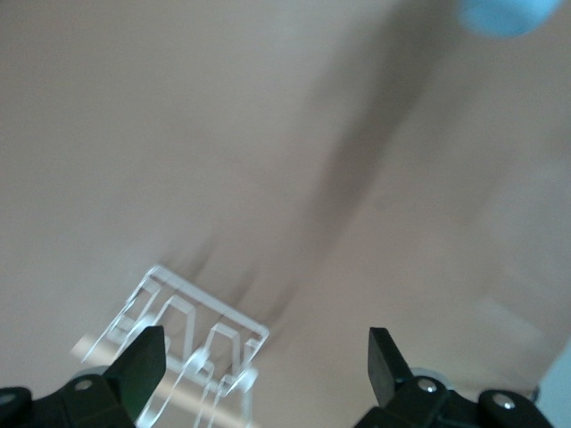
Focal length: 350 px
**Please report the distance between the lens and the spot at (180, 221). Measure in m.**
roughly 0.569 m

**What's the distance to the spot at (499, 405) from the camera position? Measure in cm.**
roughly 9.4 cm

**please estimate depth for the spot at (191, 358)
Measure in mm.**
roughly 597 mm

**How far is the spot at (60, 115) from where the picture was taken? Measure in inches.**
roughly 20.7 in

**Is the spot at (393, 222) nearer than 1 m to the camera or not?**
yes

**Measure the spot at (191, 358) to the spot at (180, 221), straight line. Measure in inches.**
roughly 9.4 in

